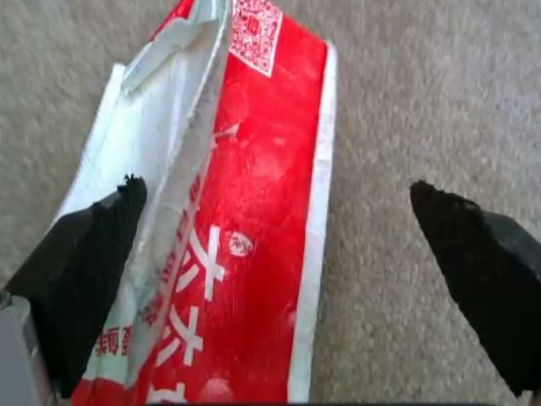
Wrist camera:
Question: depth from camera for the point at (343, 156)
A: 6.9 cm
B: 14.9 cm
Answer: B

Question: Which is farther away in this picture, the point at (423, 333) or the point at (202, 148)?
A: the point at (202, 148)
B: the point at (423, 333)
Answer: B

Question: Which has the lower depth value, the point at (405, 190) or the point at (249, 133)?
A: the point at (249, 133)
B: the point at (405, 190)
Answer: A

Question: between the point at (162, 190) and the point at (367, 386) which is further from camera
A: the point at (367, 386)
B: the point at (162, 190)
Answer: A

Question: how far is it the point at (249, 133) to the point at (405, 190)
A: 5.3 cm
B: 7.7 cm
Answer: B

